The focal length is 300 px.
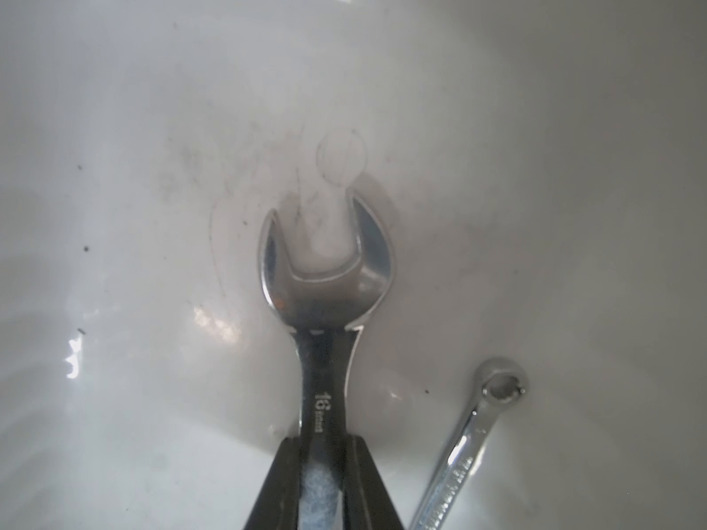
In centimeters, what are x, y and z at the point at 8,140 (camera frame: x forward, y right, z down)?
(5.8, -7.5, -2.6)

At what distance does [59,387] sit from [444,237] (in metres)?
0.115

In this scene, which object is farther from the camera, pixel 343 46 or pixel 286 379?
pixel 286 379

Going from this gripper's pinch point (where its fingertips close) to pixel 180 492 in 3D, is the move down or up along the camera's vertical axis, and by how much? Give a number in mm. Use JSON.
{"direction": "down", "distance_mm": 21}

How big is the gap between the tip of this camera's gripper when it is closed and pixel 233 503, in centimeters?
4.4

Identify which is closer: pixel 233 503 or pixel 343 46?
pixel 343 46

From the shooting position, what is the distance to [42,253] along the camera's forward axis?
65mm

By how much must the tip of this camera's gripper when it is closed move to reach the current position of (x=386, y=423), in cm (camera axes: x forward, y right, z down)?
(0.3, 1.9, -0.5)

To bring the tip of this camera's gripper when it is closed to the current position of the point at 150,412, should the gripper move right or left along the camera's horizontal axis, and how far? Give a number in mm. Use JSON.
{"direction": "left", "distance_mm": 54}

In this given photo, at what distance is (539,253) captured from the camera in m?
0.084

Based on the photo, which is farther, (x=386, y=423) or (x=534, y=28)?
(x=386, y=423)

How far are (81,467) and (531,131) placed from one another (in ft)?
0.524

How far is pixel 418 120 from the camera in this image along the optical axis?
0.237ft

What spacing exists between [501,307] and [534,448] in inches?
1.93

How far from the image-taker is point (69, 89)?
0.059 m

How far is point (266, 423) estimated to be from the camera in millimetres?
93

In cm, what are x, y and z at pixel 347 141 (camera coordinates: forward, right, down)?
(7.0, -0.2, -2.7)

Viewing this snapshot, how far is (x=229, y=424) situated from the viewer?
9.1cm

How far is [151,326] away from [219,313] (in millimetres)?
20

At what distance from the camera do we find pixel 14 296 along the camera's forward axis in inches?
2.52

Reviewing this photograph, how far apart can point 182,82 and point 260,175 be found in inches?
0.93

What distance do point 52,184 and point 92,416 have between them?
0.214 ft

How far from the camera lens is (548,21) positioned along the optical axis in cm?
7.1

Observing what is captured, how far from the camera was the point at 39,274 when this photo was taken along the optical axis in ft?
0.217

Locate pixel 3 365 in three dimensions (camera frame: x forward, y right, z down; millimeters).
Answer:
(66, -90, 24)
